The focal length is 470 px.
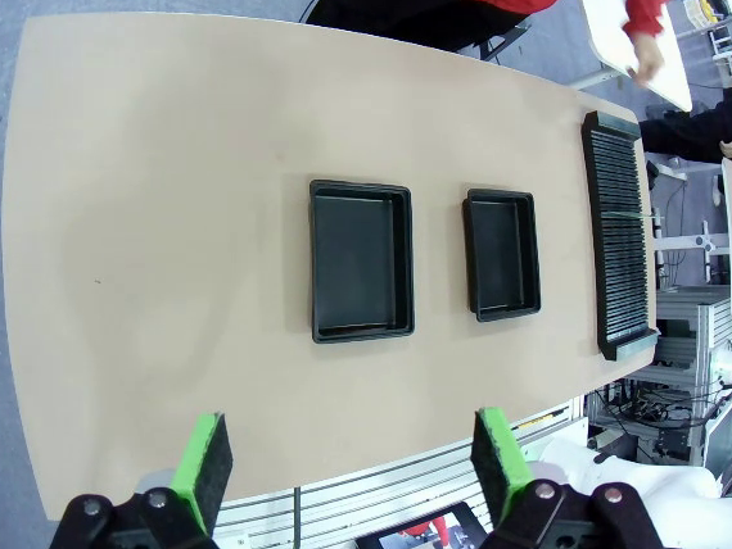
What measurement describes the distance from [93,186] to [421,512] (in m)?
0.773

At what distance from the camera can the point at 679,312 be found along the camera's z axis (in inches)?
66.64

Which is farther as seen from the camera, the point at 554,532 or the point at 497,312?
the point at 497,312

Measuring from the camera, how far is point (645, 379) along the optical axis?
170.0cm

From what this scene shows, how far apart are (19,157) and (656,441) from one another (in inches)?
89.30

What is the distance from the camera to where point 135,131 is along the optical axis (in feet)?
1.492

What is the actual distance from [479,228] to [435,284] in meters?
0.116

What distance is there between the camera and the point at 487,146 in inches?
27.28

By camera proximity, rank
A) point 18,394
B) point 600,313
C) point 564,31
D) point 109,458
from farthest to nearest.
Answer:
1. point 564,31
2. point 600,313
3. point 109,458
4. point 18,394

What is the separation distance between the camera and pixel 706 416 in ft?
4.833

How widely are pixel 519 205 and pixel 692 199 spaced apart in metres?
3.372

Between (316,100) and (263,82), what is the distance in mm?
72

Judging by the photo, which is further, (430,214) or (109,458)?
(430,214)

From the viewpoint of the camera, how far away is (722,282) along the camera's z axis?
3.141 meters

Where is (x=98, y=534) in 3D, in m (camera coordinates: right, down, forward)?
(-0.059, 0.058, 0.078)

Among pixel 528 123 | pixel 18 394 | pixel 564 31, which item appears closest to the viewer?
pixel 18 394

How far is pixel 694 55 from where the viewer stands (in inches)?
124.56

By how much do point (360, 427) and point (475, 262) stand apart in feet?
0.909

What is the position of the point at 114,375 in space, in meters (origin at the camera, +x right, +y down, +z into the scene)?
(-0.273, 0.110, 0.444)

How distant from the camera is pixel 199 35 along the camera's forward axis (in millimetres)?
486

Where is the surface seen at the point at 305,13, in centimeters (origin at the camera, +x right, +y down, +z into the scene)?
(-21.2, -93.8, 146.7)

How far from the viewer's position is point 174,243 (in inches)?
18.80

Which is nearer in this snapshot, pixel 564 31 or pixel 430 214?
pixel 430 214
